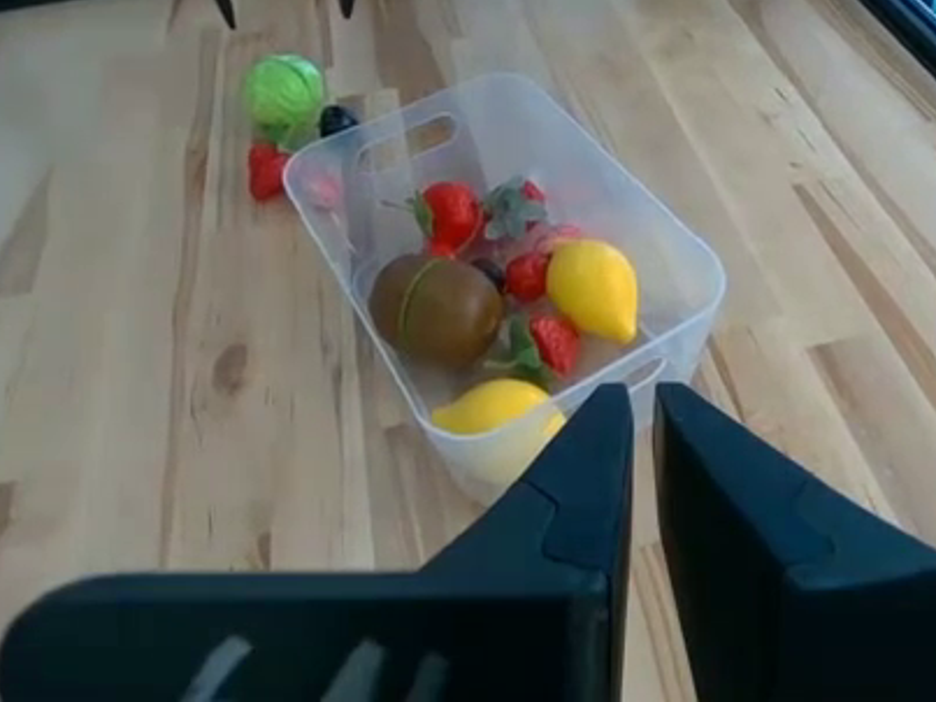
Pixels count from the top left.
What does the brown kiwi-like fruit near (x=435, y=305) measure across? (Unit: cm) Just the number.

6.7

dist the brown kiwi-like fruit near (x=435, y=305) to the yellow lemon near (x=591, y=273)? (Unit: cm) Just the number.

7.7

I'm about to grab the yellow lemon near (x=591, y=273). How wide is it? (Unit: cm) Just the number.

3.9

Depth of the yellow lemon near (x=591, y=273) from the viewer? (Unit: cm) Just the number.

33.1

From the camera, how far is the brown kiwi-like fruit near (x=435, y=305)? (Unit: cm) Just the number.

35.4

